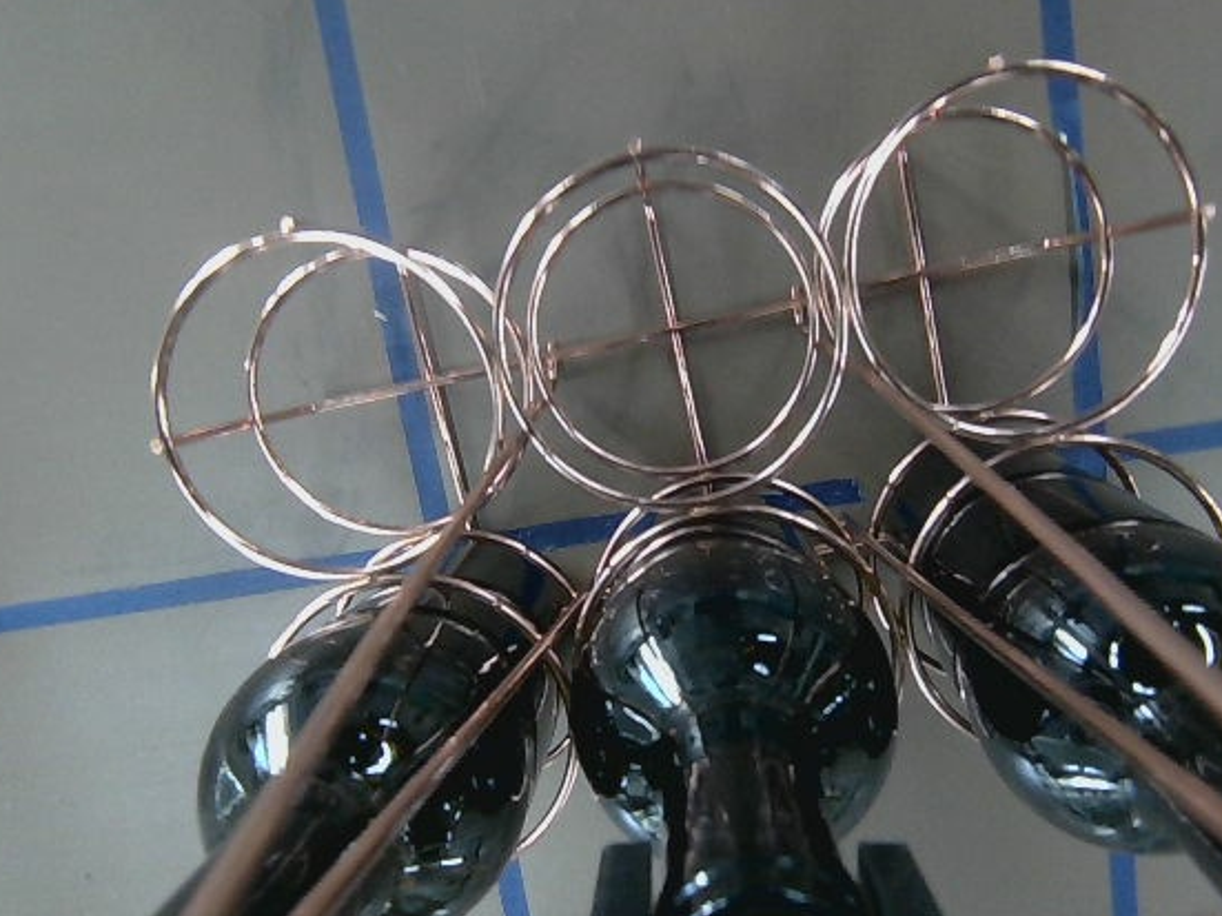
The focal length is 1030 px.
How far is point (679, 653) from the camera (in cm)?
19.1
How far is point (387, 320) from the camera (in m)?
0.362
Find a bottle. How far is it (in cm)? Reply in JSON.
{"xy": [732, 713], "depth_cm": 17.8}
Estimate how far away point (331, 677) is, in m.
0.216
